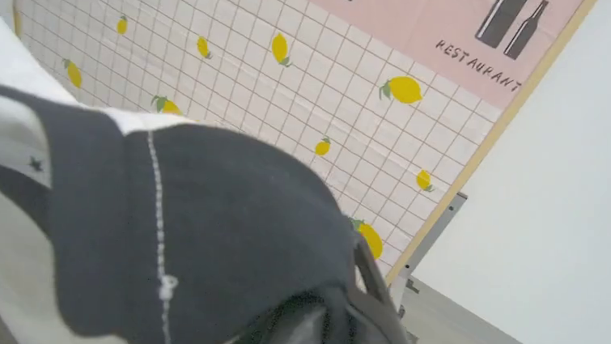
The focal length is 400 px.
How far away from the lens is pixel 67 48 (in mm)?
1164

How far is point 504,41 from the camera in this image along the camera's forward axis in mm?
739

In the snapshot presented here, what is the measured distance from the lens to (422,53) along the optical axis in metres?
0.801

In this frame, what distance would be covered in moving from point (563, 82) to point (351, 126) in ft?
1.582

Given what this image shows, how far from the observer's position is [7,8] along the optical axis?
3.913 ft

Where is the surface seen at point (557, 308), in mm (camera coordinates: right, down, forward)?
(679, 368, 1019)

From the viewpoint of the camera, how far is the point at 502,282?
3.479 ft

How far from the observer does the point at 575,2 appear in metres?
0.680

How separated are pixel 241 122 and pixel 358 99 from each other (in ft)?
1.005

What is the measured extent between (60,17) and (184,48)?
418mm

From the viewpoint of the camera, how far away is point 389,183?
90.4cm

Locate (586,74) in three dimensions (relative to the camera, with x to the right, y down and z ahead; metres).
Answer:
(0.613, -0.215, 0.854)

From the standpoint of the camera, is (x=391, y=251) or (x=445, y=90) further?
(x=391, y=251)

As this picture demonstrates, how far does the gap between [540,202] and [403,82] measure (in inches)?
18.98

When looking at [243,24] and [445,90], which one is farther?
[243,24]

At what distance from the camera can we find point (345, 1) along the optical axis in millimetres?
833

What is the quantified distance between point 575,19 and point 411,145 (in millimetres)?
363

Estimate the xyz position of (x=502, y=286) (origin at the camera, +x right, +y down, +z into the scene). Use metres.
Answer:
(0.545, 0.318, 1.063)

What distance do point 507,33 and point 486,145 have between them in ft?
0.690

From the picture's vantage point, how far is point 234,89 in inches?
39.13

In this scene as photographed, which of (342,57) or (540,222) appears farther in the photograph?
(540,222)
